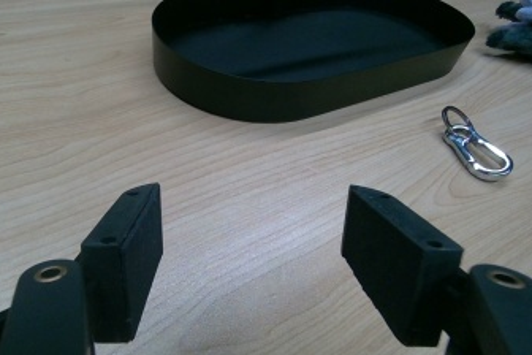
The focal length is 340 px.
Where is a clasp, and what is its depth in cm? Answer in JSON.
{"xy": [478, 146], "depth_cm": 22.3}
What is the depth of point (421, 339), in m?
0.07
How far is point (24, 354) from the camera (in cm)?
4.8
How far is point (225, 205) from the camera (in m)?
0.18
